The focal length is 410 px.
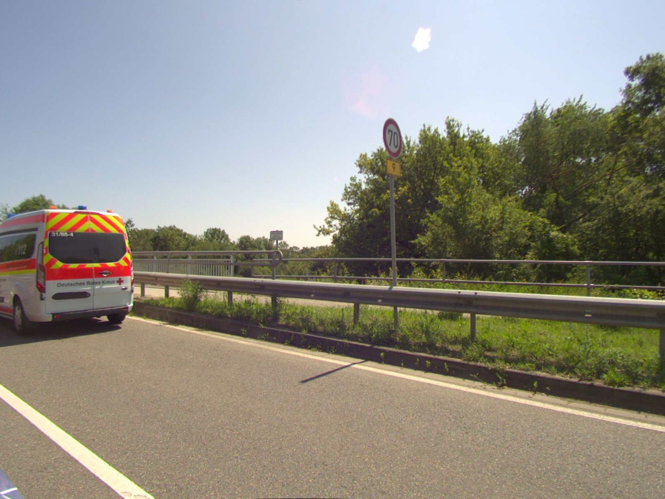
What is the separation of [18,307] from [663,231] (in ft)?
65.5

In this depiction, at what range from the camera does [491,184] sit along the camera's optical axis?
2781 centimetres

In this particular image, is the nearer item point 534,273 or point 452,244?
point 534,273

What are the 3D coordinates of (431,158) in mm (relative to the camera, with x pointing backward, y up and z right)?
(-24973, 5220, 5789)

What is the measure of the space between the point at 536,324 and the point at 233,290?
18.2ft

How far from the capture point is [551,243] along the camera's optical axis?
16793mm

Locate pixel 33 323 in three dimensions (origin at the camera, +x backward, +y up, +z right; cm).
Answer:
(-696, -126, -527)

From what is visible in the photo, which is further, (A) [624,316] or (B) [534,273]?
(B) [534,273]

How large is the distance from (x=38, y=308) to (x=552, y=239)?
16.9 meters

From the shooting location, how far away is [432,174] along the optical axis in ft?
87.9

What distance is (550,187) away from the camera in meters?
22.2

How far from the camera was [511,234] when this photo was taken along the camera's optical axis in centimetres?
1966

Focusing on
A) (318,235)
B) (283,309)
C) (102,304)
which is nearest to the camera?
(102,304)

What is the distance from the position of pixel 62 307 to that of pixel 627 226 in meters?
17.5

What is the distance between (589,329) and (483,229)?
11.1 metres

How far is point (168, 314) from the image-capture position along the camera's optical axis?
29.8 feet

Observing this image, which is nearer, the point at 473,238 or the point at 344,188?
the point at 473,238

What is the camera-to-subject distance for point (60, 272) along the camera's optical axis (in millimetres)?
6267

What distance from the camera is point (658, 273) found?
18.2 meters

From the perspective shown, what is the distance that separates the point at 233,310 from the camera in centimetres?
840

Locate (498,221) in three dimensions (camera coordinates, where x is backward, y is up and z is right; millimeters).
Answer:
(-17157, 1111, 6635)

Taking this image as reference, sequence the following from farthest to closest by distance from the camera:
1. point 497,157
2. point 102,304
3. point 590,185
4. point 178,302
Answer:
point 497,157 → point 590,185 → point 178,302 → point 102,304

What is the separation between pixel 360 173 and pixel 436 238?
38.6 ft
